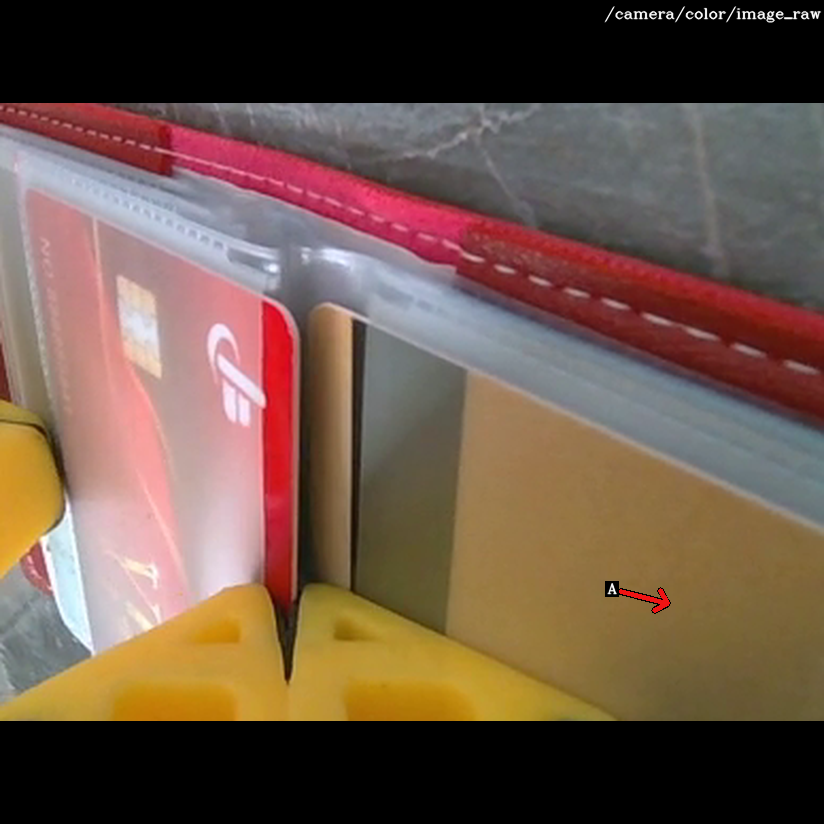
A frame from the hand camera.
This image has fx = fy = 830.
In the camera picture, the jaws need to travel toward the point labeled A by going up.
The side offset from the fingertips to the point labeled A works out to 2.6 cm right.
